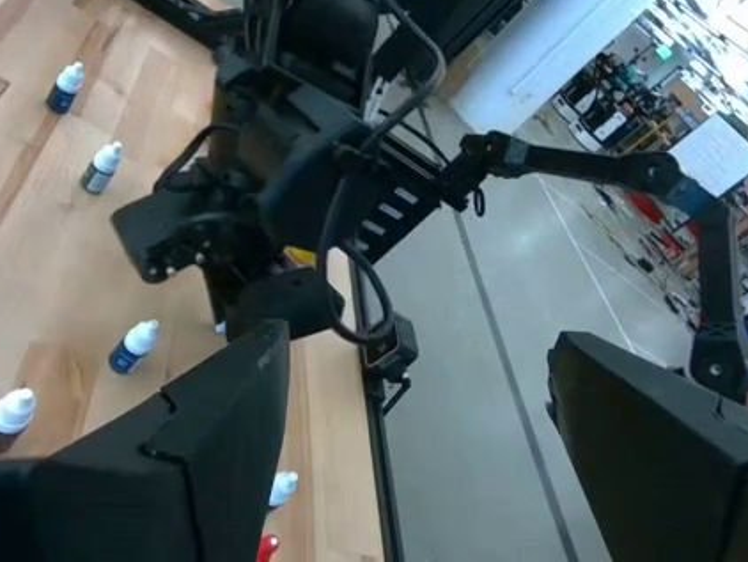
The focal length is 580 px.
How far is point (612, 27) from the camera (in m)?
3.44
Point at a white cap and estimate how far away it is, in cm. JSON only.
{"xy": [11, 413], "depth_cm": 27.8}
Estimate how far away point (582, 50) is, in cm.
352.5
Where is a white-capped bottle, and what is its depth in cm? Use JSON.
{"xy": [107, 160], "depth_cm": 43.6}
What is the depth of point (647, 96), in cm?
463.7
